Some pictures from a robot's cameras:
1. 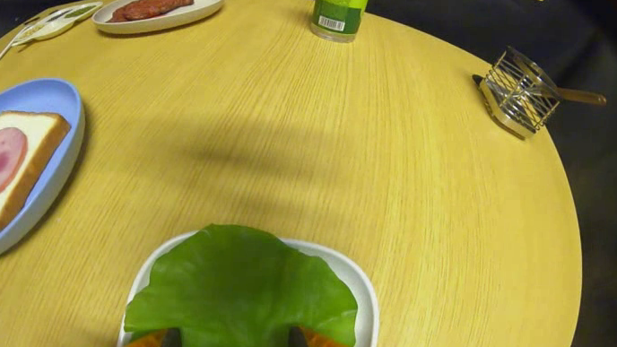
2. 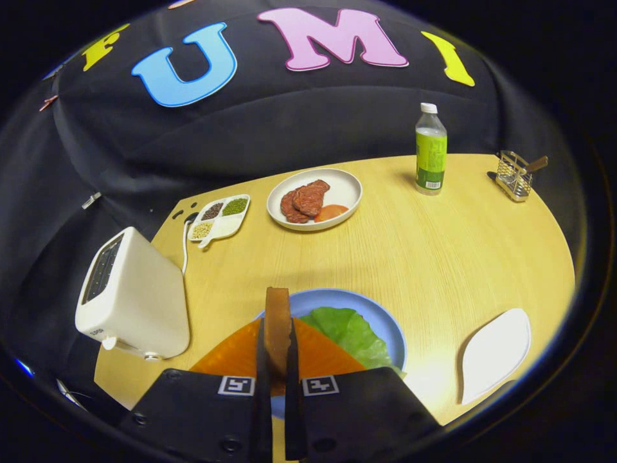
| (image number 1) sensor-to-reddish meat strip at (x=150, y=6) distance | 0.331 meters. |
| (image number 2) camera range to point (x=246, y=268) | 0.358 meters. |
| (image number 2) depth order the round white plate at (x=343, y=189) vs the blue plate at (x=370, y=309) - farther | The round white plate. |
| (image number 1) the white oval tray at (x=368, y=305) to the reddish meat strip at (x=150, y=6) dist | 0.501 meters. |
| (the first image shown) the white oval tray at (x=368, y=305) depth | 0.161 meters. |
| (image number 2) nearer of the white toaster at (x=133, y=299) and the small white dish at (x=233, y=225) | The white toaster. |
